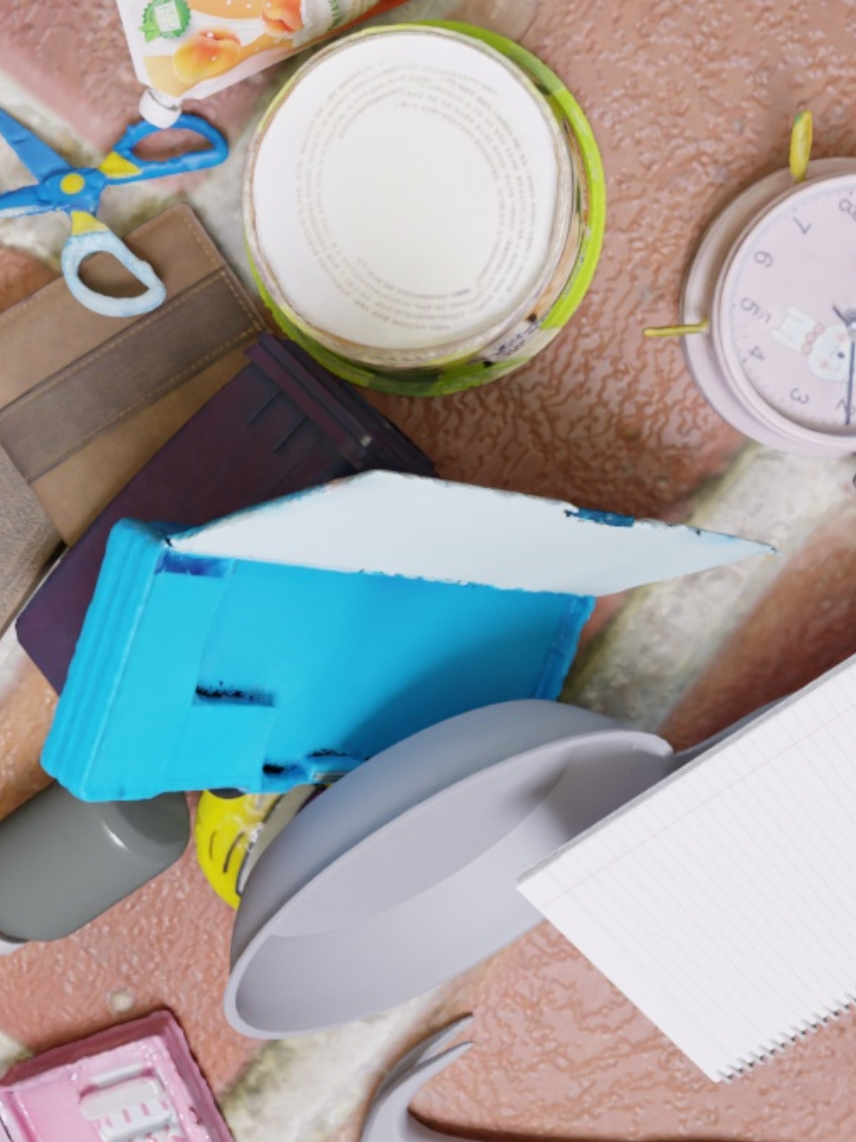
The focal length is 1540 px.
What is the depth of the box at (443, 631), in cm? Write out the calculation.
Edges: (65, 682), (770, 547)
True size ~ 25.7 cm
Size in pixels = sqrt((770 - 65)**2 + (682 - 547)**2) = 718 px
Depth = focal length * true size / size in pixels = 1540 * 25.7 / 718 = 55.1 cm
